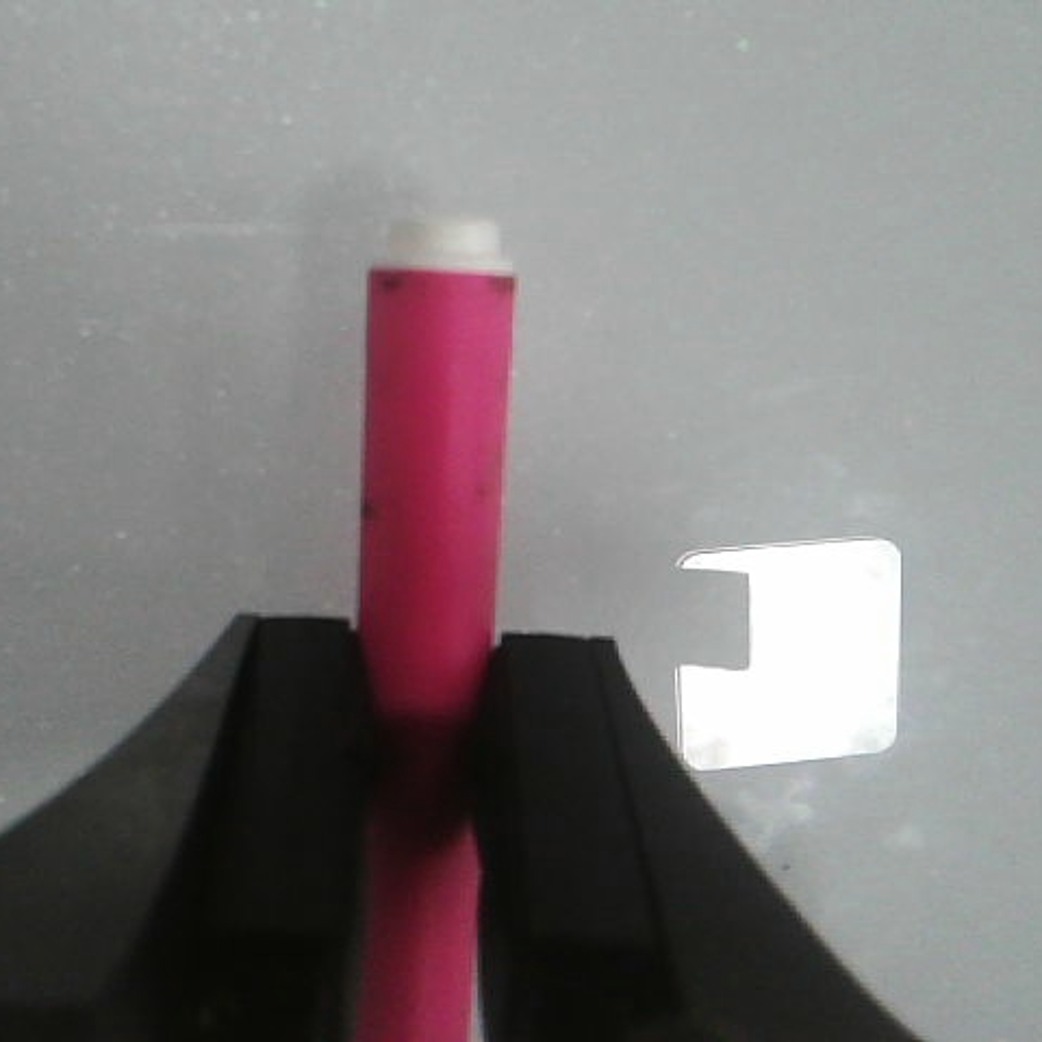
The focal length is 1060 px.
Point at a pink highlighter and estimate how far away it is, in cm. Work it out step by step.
Pixel: (441, 287)
Edge pixels: (360, 628), (492, 632)
Apparent size = √((492 − 360)² + (632 − 628)²) = 132 px
True size ≈ 1.3 cm
Depth = focal length × true size / apparent size = 1060 × 1.3 / 132 = 10.4 cm
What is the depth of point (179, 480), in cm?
14.7
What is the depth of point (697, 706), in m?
0.16
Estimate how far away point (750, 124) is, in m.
0.14
